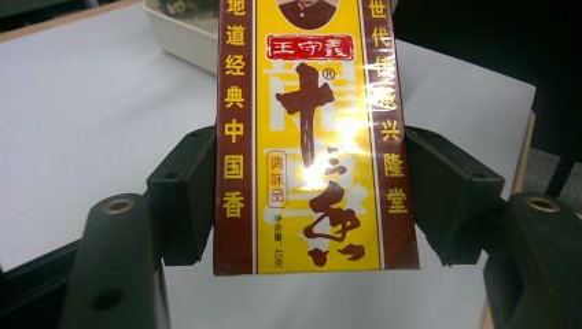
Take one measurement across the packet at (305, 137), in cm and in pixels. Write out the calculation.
True size ≈ 5.0 cm
Opposite edges: (217, 137), (404, 137)
Apparent size = 404 − 217 = 187 px
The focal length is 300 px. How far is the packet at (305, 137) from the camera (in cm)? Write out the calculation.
Depth = focal length × true size ÷ apparent size = 300 × 5.0 ÷ 187 = 8.0 cm
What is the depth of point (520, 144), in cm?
27.0
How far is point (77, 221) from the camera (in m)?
0.188
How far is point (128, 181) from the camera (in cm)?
21.1
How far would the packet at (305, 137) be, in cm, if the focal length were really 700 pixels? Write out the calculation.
Depth = focal length × true size ÷ apparent size = 700 × 5.0 ÷ 187 = 18.7 cm
